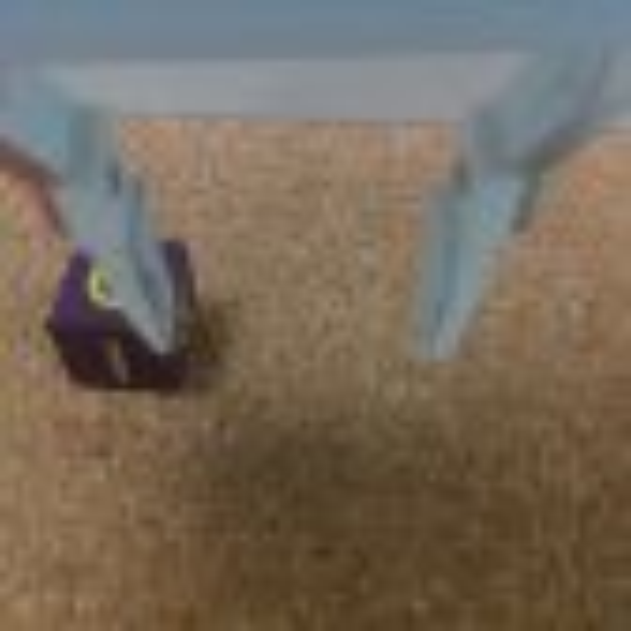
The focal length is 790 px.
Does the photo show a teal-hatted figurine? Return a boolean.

false

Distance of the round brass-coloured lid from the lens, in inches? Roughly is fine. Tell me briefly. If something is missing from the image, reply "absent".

absent

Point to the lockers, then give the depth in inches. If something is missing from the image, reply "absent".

absent

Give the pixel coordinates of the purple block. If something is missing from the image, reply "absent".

<116, 326>

